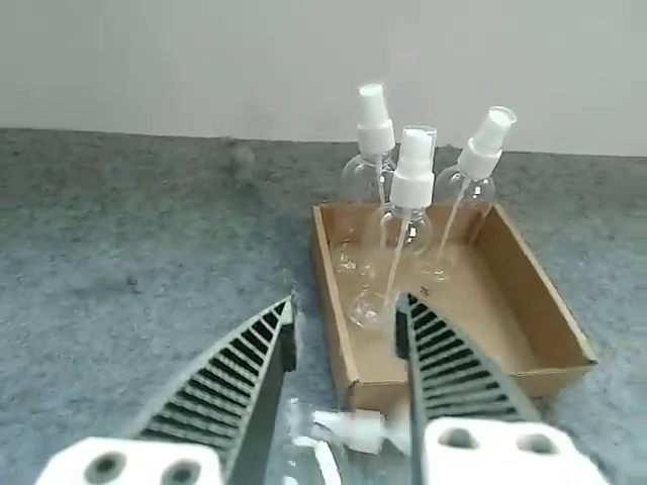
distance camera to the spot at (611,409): 11.3 in
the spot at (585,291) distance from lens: 14.1 in
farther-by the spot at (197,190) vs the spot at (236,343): 11.4 in
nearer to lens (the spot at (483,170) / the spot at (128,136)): The spot at (483,170)
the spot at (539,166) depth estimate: 18.8 in
